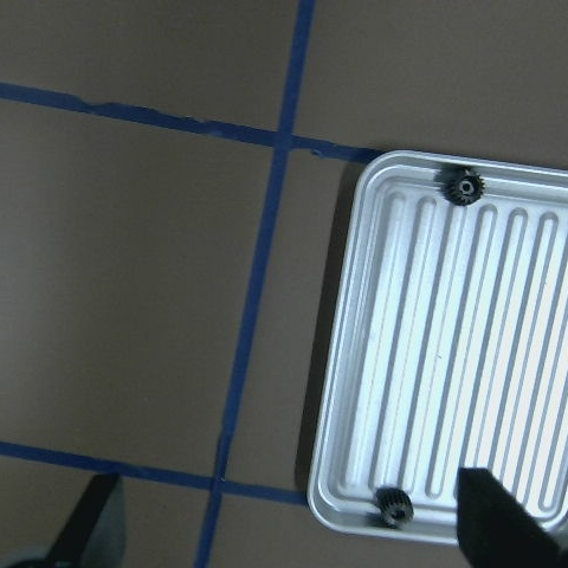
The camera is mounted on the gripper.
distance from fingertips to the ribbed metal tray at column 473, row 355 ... 255 millimeters
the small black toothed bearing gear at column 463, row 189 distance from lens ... 348 millimeters
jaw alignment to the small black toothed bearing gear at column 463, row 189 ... 125 millimeters to the right; 96 millimeters up
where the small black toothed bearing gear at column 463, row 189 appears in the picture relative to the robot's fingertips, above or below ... above
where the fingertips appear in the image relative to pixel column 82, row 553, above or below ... above
